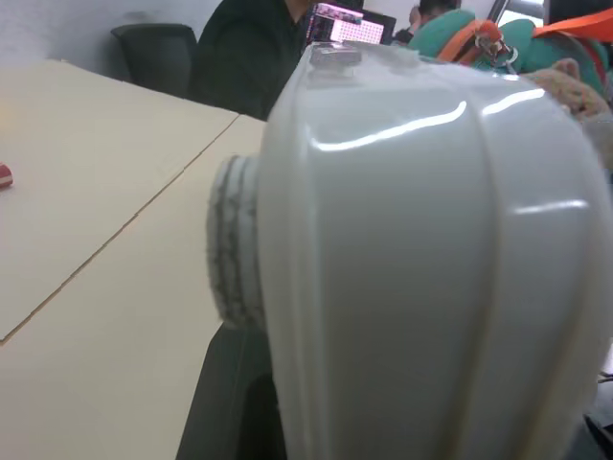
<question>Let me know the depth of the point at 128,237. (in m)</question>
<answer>The camera is 0.380 meters from the point at 128,237.</answer>
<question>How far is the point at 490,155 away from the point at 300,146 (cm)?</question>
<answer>About 3.2 centimeters, straight-line.</answer>
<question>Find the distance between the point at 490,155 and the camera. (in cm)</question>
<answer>Estimated at 6.3 centimeters.</answer>
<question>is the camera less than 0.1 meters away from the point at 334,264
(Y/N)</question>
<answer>Y.</answer>
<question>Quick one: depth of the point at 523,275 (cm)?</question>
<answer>Roughly 6.0 centimeters from the viewpoint.</answer>
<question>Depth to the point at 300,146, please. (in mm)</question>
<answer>63 millimeters or so.</answer>
